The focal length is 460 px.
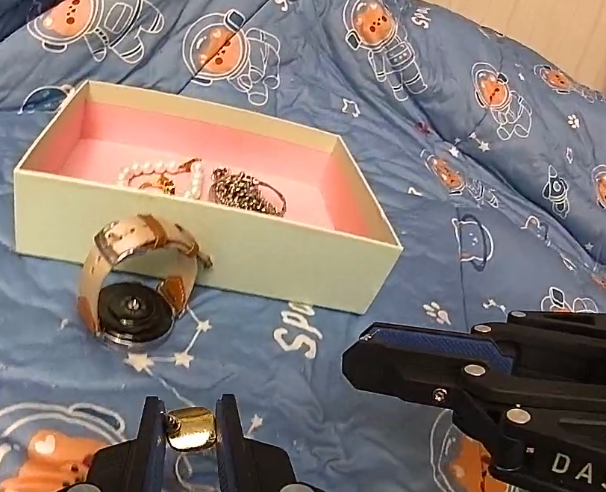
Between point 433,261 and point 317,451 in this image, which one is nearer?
point 317,451

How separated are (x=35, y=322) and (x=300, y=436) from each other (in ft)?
0.414

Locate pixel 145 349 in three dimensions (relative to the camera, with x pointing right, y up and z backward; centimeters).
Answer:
(-6.9, -4.5, -18.9)

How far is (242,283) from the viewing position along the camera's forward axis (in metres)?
0.238

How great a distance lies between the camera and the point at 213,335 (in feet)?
0.689

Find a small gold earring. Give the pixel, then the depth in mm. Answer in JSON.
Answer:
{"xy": [192, 428], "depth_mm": 112}

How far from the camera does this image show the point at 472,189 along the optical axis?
0.536 meters

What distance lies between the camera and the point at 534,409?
108 millimetres

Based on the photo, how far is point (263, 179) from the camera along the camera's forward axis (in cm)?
35.8

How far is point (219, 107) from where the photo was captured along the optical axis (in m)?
0.327

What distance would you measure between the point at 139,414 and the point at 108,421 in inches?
0.50

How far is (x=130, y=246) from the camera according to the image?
16.7 cm

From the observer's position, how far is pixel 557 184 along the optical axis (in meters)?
0.558

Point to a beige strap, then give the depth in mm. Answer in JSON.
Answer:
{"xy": [95, 271], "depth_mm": 167}

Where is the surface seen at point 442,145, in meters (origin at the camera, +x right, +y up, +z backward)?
(0.185, 0.130, -0.565)

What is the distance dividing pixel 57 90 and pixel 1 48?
0.210ft

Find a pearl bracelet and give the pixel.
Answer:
(165, 177)

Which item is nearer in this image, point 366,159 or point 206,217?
point 206,217

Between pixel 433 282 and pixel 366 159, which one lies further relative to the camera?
pixel 366 159

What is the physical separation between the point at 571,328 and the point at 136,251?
0.596 feet
